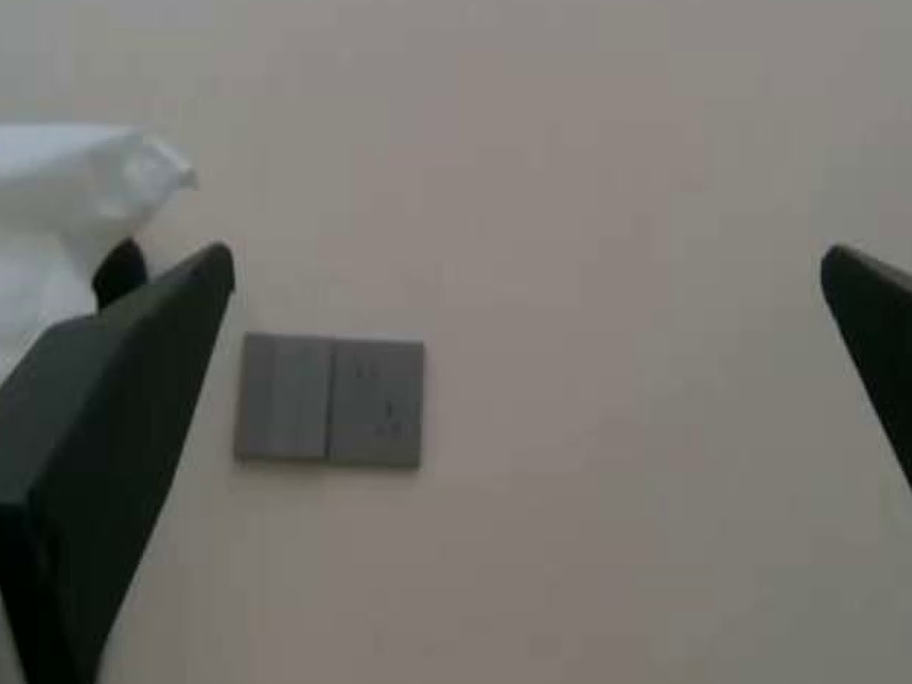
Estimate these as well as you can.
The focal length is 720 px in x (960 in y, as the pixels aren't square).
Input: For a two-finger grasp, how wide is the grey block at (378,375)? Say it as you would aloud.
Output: eight centimetres
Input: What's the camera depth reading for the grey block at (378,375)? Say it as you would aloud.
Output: sixty-six centimetres
